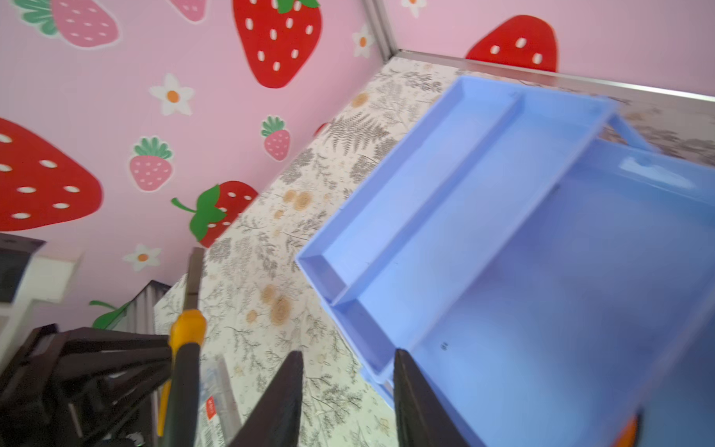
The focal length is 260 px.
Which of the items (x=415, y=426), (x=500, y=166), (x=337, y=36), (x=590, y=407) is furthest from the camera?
(x=337, y=36)

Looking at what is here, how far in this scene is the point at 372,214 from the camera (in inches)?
9.64

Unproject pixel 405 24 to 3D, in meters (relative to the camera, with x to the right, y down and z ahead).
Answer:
(0.097, -0.384, 0.534)

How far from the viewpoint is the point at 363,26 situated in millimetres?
568

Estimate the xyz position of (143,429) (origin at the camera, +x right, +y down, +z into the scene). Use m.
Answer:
(-0.312, 0.279, 0.376)

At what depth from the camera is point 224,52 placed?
1.458 ft

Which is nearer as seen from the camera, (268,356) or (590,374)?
(590,374)

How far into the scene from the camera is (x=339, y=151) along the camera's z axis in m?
0.497

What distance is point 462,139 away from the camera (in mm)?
240

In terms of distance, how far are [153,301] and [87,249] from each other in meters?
0.147

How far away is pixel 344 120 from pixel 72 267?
461 mm

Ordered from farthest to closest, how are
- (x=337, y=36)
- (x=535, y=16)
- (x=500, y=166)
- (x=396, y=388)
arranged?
(x=337, y=36), (x=535, y=16), (x=500, y=166), (x=396, y=388)

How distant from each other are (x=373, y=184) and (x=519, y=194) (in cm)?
11.6

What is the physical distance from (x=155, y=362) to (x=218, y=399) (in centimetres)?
17.0

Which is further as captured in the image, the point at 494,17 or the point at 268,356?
the point at 494,17

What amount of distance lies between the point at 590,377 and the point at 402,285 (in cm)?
11.8

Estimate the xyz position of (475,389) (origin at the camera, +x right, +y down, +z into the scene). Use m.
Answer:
(0.080, 0.105, 0.184)

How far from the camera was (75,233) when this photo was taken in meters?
0.442

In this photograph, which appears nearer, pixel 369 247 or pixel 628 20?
pixel 369 247

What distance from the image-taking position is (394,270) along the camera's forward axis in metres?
0.210

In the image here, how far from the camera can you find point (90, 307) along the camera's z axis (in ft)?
1.693

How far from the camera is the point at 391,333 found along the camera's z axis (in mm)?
189

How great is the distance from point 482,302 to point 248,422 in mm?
187
